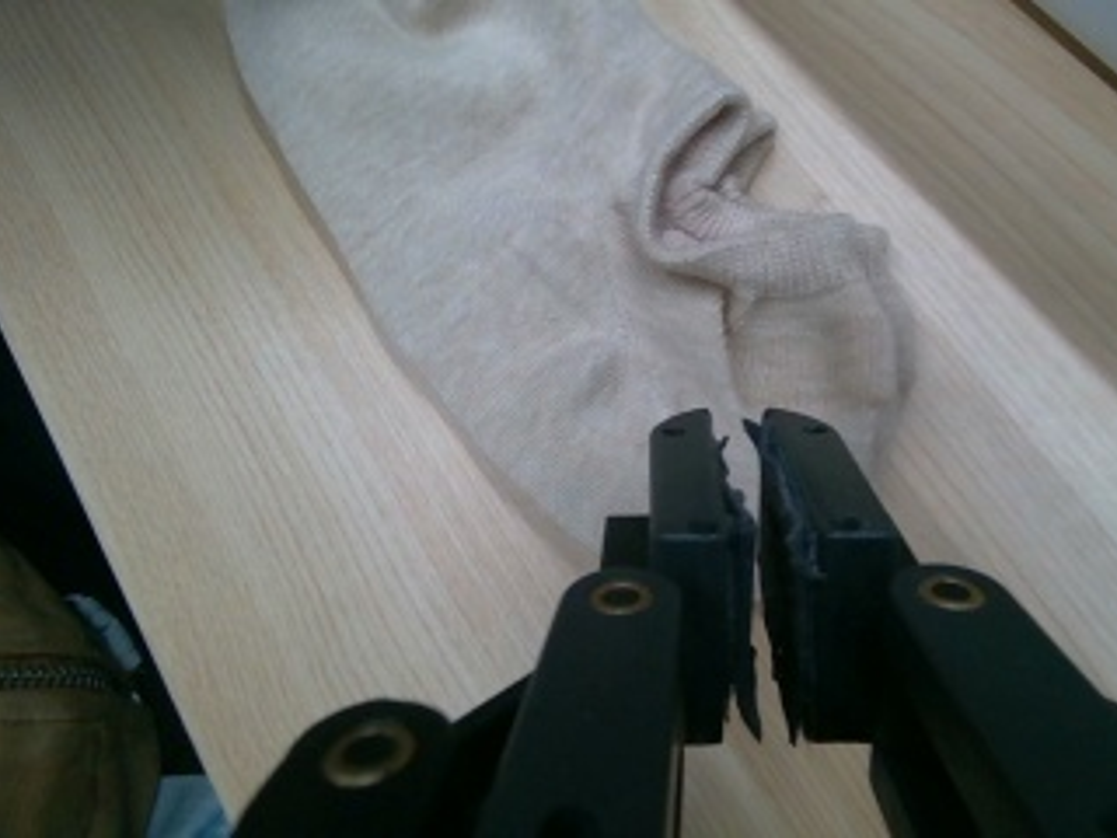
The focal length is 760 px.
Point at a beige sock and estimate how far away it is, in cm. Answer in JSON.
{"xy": [521, 148], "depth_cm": 16.6}
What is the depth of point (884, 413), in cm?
14.2
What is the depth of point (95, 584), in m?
0.224
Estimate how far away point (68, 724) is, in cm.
19.9
